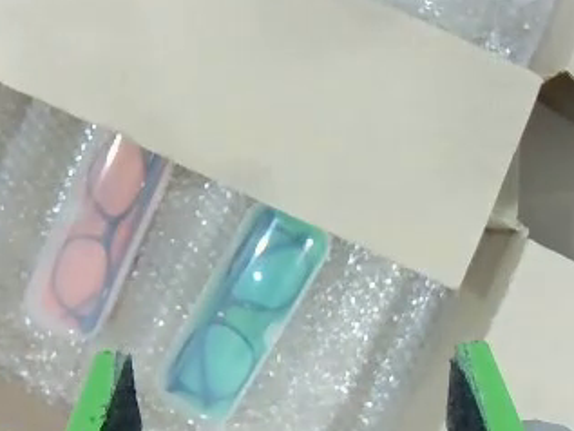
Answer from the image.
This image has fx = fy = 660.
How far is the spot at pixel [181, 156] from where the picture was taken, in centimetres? about 38.3 centimetres
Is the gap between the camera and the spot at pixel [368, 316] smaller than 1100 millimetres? yes
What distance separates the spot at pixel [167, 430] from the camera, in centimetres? about 46.1 centimetres
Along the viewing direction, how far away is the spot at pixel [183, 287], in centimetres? about 46.2 centimetres
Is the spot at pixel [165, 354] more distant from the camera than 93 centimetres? no
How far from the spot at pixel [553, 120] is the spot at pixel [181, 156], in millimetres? about 264 millimetres
